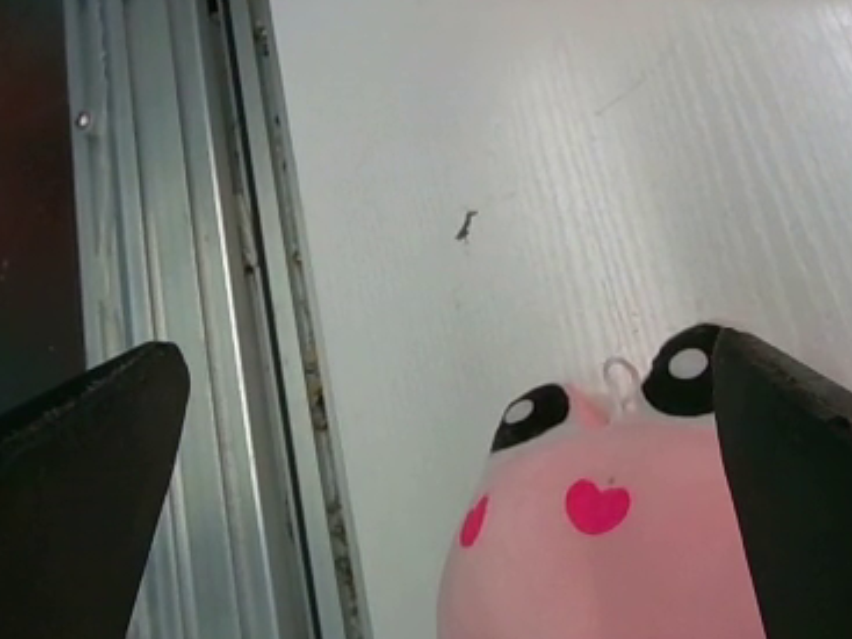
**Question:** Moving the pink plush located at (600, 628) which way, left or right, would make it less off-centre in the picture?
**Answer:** left

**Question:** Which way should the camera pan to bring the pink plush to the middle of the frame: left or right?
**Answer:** right

